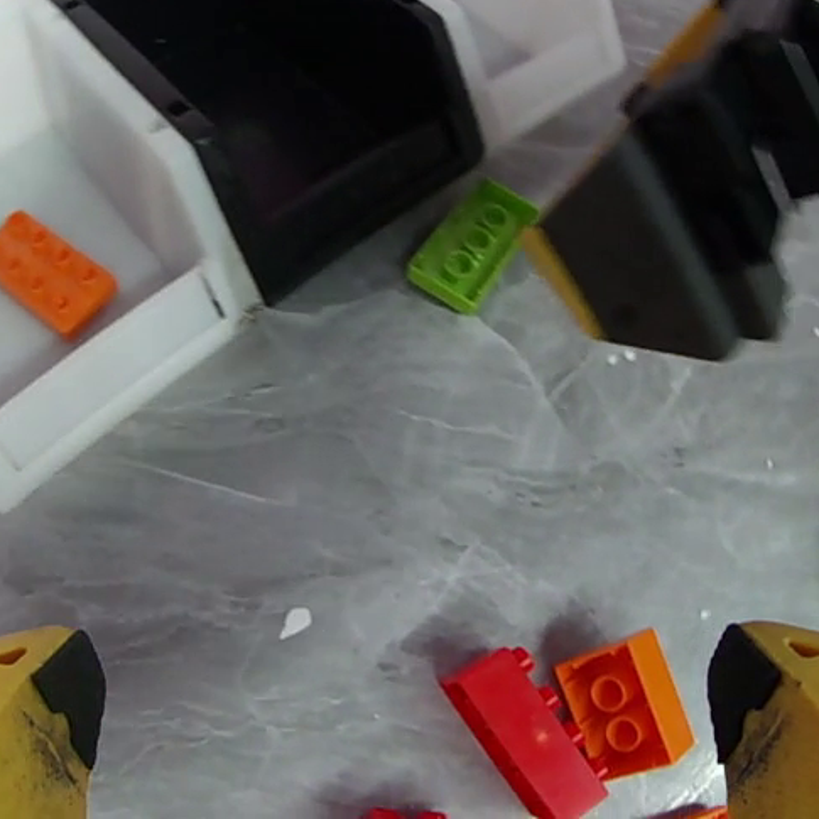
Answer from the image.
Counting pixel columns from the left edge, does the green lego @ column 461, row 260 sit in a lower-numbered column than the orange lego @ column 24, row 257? No.
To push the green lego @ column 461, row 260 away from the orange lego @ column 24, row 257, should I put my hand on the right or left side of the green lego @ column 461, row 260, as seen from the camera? Left.
